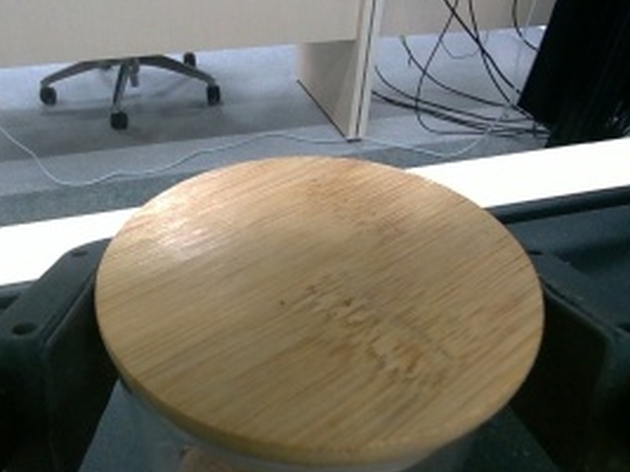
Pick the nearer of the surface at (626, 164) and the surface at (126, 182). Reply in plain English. The surface at (626, 164) is in front.
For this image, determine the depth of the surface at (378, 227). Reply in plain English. I'd say 3.0 inches.
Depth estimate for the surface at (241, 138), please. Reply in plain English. 65.5 inches, roughly.
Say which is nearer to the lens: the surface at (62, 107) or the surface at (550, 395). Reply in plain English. The surface at (550, 395) is nearer the lens.
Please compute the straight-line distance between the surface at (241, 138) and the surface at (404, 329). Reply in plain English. Roughly 65.3 inches.
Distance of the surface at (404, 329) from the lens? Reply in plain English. Estimated at 2.4 inches.
